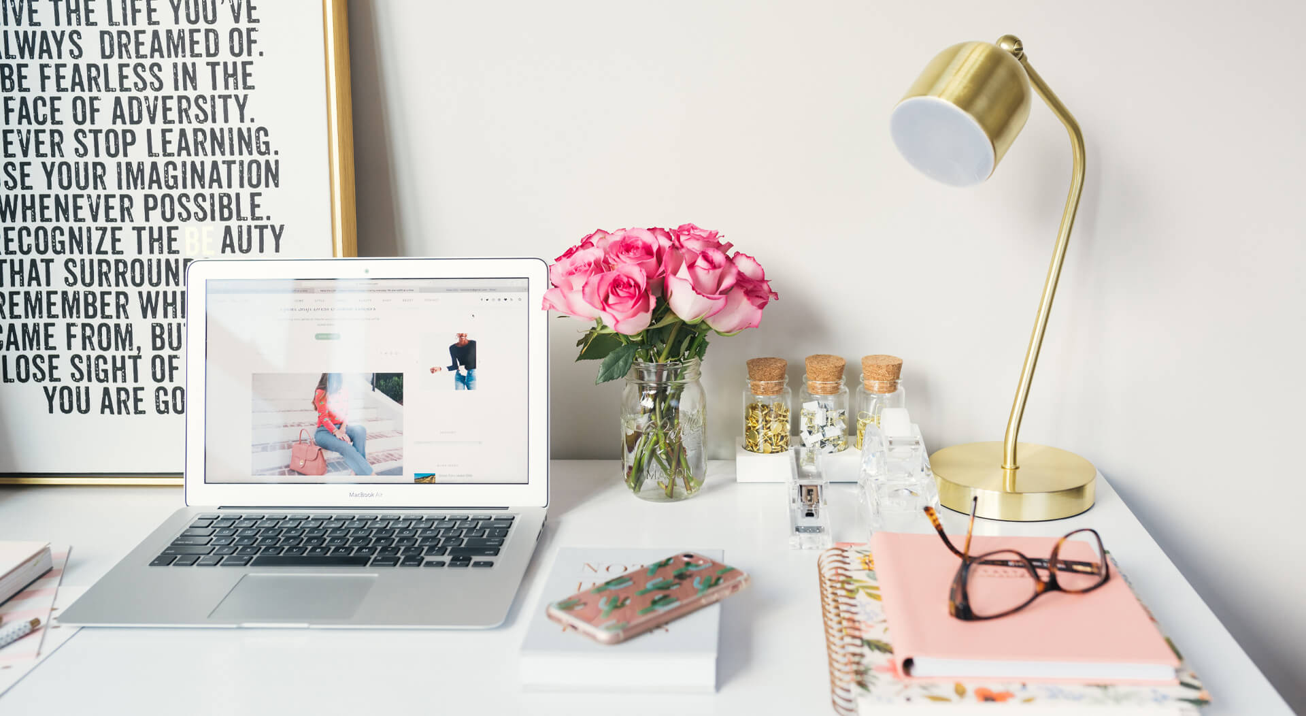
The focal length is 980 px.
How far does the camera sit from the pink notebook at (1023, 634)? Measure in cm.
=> 59.1 cm.
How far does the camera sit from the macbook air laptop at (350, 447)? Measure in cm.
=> 85.9 cm.
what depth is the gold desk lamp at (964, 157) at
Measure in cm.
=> 76.8 cm.
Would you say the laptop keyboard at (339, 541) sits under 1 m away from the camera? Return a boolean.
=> True
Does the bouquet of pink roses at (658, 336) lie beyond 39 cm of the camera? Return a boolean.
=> True
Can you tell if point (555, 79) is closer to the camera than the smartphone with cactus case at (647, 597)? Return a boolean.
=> False
